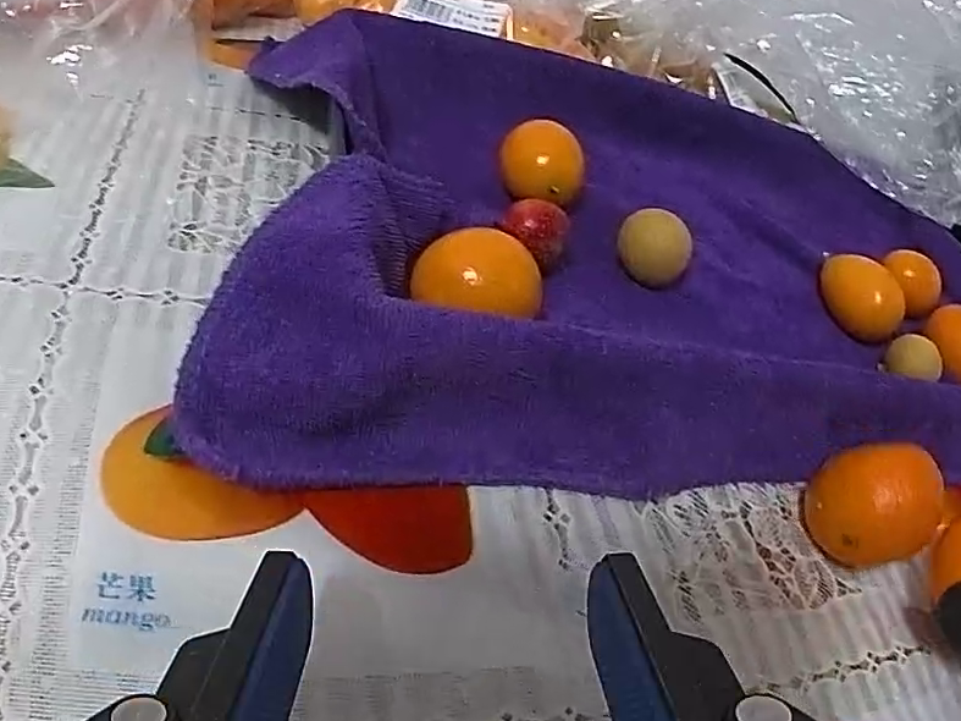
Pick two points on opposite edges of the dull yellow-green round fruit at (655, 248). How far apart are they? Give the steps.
Real size: about 2.8 cm
Opposite edges: (655, 208), (655, 287)
Apparent size = 287 - 208 = 79 px
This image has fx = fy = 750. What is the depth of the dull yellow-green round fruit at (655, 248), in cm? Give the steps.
Depth = focal length * real size / apparent size = 750 * 2.8 / 79 = 26.6 cm
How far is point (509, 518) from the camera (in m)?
0.175
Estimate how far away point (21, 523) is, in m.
0.134
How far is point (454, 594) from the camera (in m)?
0.155
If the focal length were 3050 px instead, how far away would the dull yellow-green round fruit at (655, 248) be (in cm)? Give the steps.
Depth = focal length * real size / apparent size = 3050 * 2.8 / 79 = 108.1 cm
